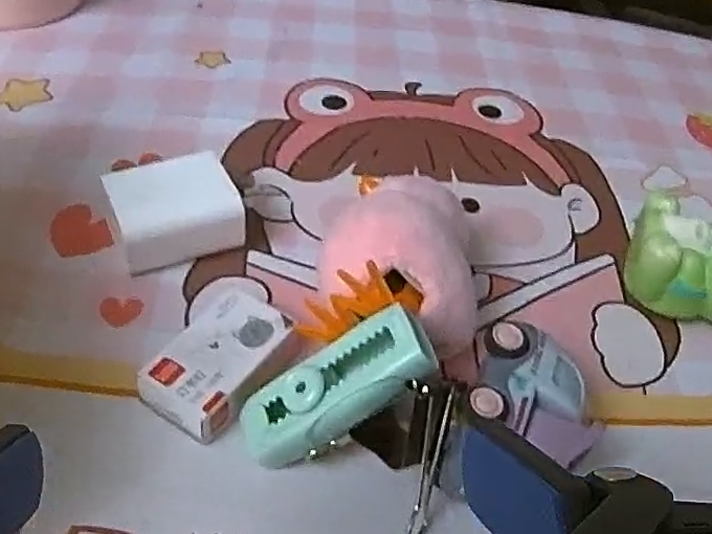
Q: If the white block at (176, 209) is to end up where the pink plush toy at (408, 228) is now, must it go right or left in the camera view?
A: Right.
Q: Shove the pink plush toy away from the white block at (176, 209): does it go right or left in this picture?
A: Right.
